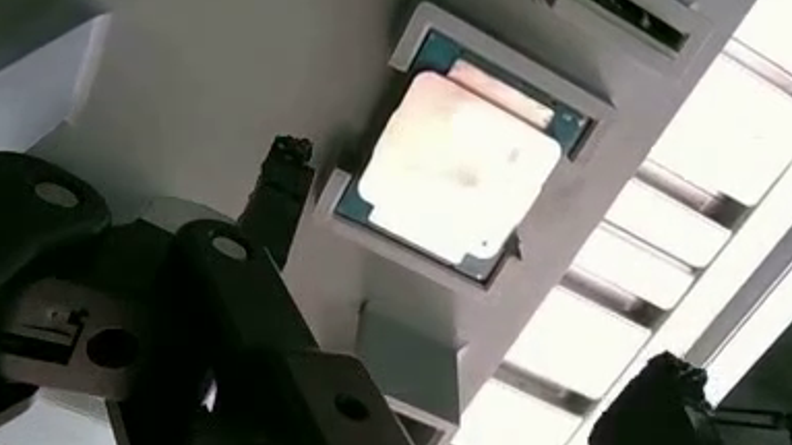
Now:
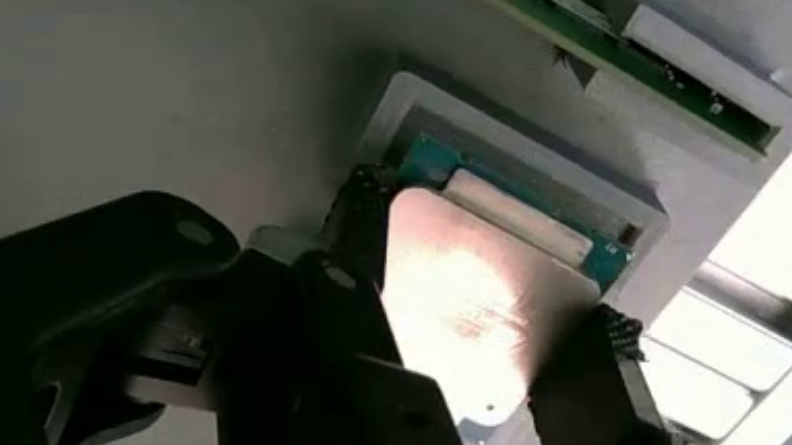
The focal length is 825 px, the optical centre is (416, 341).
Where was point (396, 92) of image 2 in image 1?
[418, 17]
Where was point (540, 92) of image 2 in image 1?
[523, 20]
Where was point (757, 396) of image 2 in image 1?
[697, 272]
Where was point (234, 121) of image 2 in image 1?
[298, 43]
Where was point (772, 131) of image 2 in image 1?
[684, 39]
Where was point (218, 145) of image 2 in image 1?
[285, 62]
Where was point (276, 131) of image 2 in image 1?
[328, 51]
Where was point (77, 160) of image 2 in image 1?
[179, 74]
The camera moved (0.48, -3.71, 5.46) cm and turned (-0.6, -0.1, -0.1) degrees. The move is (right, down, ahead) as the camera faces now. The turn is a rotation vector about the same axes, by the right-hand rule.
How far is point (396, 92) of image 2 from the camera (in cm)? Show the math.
In image 1: (418, 17)
Lens distortion: small
Corrected for the turn = (418, 17) rotated by (0.6, 0.1, 0.1) degrees = (420, 7)
Disparity in y = 7 − 92 = -85 px
Pixels from centre = 7 − 341 = -334 px
Depth = (focal length × move down − pixels from centre × move ahead) / disparity = (825 × (-3.71) − (-334) × 5.46) / (-85) = (-3060.75 − (-1823.64)) / (-85) = -1237.11 / (-85) = 14.6 cm
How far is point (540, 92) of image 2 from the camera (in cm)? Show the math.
In image 1: (523, 20)
Lens distortion: small
Corrected for the turn = (523, 20) rotated by (0.6, 0.1, 0.1) degrees = (525, 10)
Disparity in y = 10 − 92 = -82 px
Pixels from centre = 10 − 341 = -331 px
Depth = (focal length × move down − pixels from centre × move ahead) / disparity = (825 × (-3.71) − (-331) × 5.46) / (-82) = (-3060.75 − (-1807.26)) / (-82) = -1253.49 / (-82) = 15.3 cm
